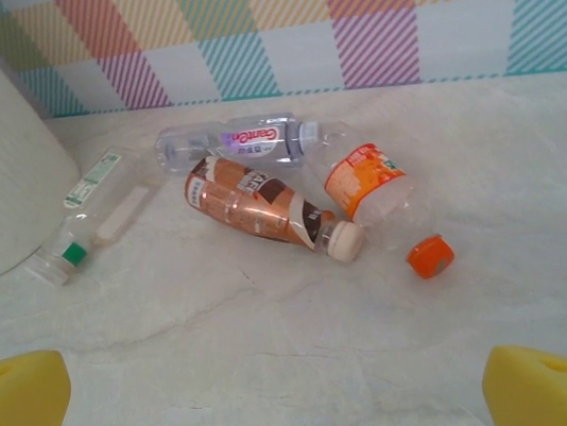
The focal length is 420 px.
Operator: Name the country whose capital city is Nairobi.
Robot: Nairobi is the capital of Kenya.
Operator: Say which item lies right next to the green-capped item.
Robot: the large white rounded object
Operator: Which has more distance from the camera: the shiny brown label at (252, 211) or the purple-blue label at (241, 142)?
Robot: purple-blue label
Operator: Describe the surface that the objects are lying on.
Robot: They are lying on a pale, marble-look surface with faint veins.
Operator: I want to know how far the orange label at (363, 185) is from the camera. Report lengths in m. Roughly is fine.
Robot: 0.33
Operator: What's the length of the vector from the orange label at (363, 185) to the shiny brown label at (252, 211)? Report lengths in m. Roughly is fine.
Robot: 0.09
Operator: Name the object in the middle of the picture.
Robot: a brown-wrapped bottle with a pale cap
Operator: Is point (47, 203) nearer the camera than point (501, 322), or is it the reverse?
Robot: point (501, 322)
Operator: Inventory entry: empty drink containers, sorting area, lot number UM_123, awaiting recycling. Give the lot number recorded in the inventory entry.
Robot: UM_123
